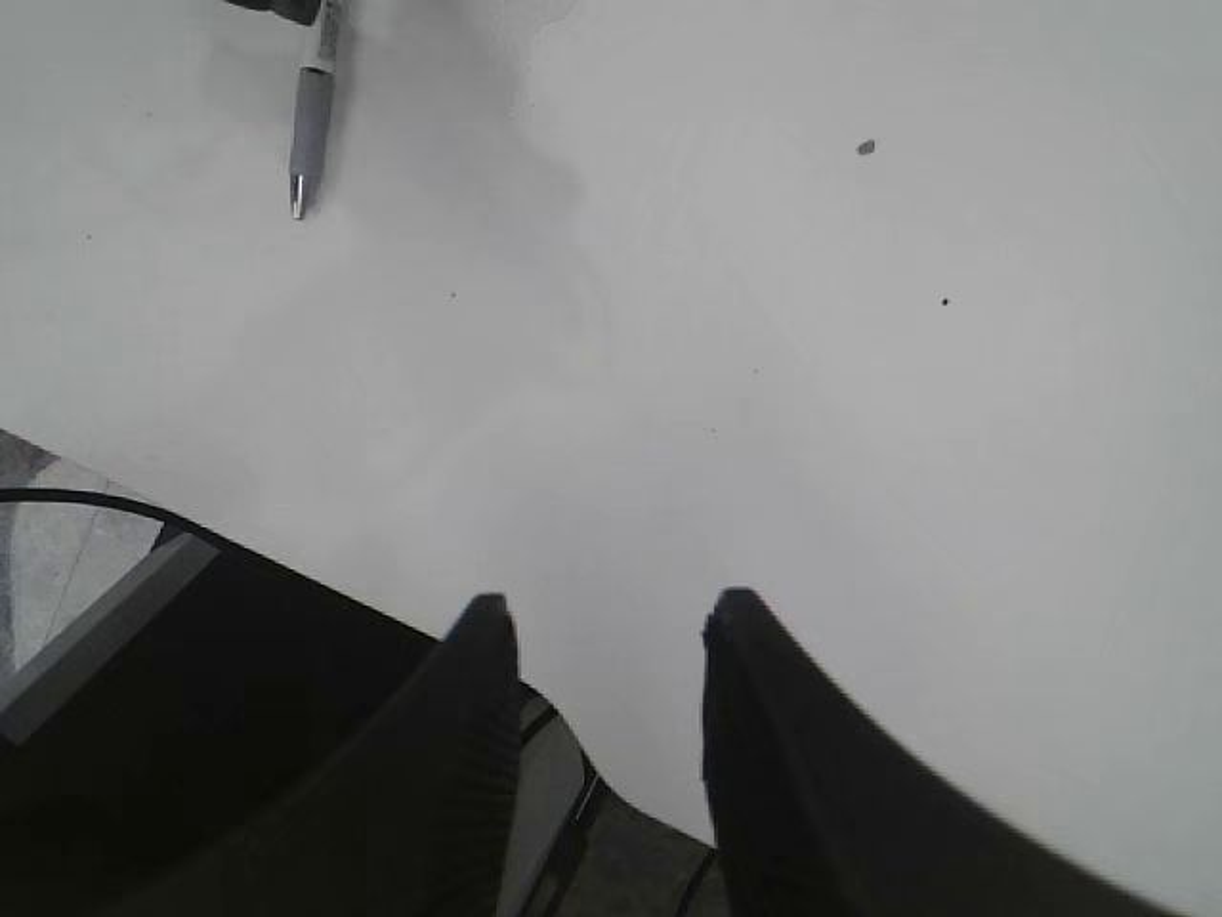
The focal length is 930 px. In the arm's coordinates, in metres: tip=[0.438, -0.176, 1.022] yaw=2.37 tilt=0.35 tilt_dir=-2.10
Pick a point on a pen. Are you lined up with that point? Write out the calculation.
Pen: at (316, 85)
Spot straight below the gripper: (649, 432)
Error right in the picture ≈ -0.124 m
Error up in the picture ≈ 0.130 m
Picture right, in the arm's axes = (cos(yaw), sin(yaw)) = (cos(2.37), sin(2.37)) = (-0.717, 0.697)
Picture up, in the arm's axes = (-sin(yaw), cos(yaw)) = (-0.697, -0.717)
Move = error right · picture right + error up · picture up = -0.124 · (-0.717, 0.697) + 0.130 · (-0.697, -0.717) = (-0.002, -0.180) m
Target = tip + move = (0.438, -0.176) + (-0.002, -0.180) = (0.436, -0.356) m
Length of the move = √((-0.002)² + (-0.180)²) = 0.180 m
Lined up (within 0.02 m)? 0.180 ≥ 0.02, so no
